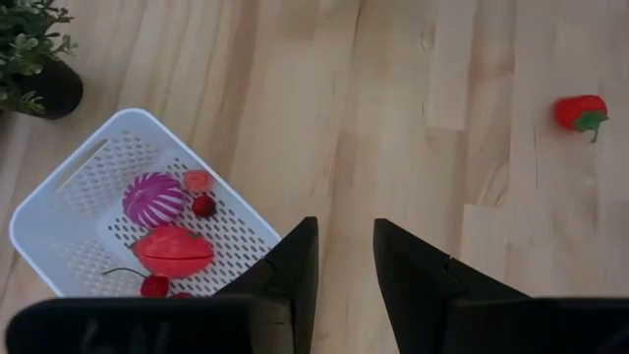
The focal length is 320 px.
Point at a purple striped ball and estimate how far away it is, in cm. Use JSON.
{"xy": [153, 200], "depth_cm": 29.2}
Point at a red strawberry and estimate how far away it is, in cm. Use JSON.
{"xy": [203, 205], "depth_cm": 31.4}
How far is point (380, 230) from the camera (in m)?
0.097
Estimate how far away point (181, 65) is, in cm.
36.5
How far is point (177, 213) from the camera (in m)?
0.310
